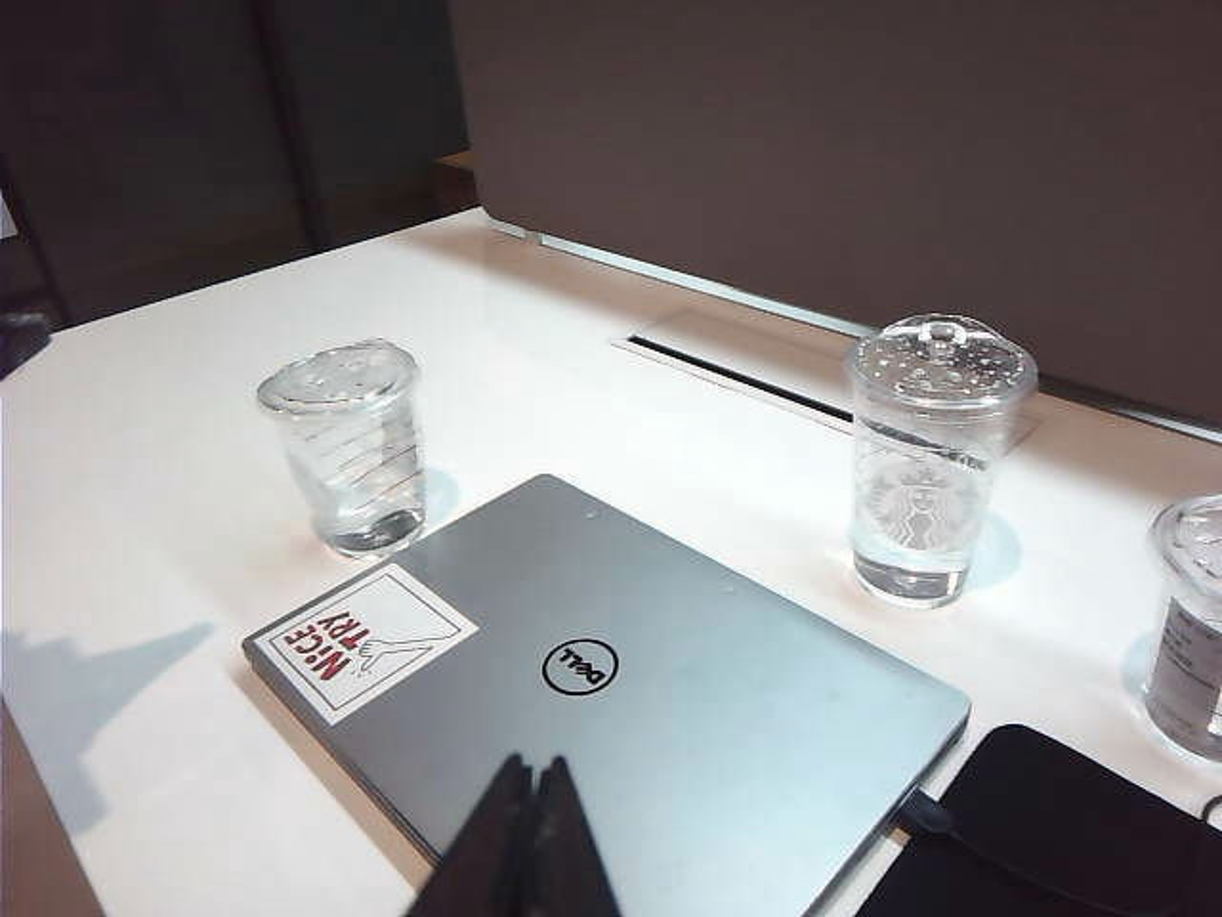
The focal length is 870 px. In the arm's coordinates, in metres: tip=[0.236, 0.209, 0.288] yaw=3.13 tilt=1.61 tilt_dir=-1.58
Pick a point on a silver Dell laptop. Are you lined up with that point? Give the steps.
Silver Dell laptop: pixel (632, 688)
Spot straight below the gripper: below the image
Error right in the image ≈ 0.001 m
Error up in the image ≈ 0.263 m
Image right, in the arm's axes = (cos(yaw), sin(yaw)) = (cos(3.13), sin(3.13)) = (-1.000, 0.012)
Image up, in the arm's axes = (-sin(yaw), cos(yaw)) = (-0.012, -1.000)
Move = error right × image right + error up × image up = 0.001 × (-1.000, 0.012) + 0.263 × (-0.012, -1.000) = (-0.004, -0.263) m
Goal = tip + move = (0.236, 0.209) + (-0.004, -0.263) = (0.232, -0.054) m
Distance to move = √((-0.004)² + (-0.263)²) = 0.263 m
Lined up (within 0.02 m)? 0.263 ≥ 0.02, so no
